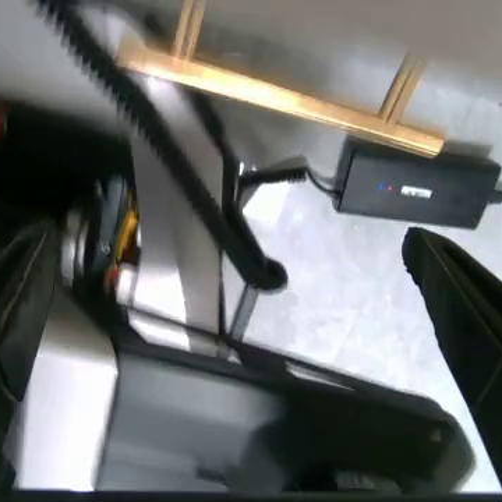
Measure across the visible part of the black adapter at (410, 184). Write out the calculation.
Real span ≈ 24.5 cm
Edges: (337, 174), (494, 196)
Apparent span = √((494 - 337)² + (196 - 174)²) = 159 px
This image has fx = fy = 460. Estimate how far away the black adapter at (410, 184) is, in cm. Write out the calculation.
Distance = focal length × real span / apparent span = 460 × 24.5 / 159 = 70.9 cm
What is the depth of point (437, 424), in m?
0.275
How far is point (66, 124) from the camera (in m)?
0.434
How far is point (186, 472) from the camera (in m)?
0.286
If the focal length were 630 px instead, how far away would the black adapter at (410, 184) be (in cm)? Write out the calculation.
Distance = focal length × real span / apparent span = 630 × 24.5 / 159 = 97.1 cm
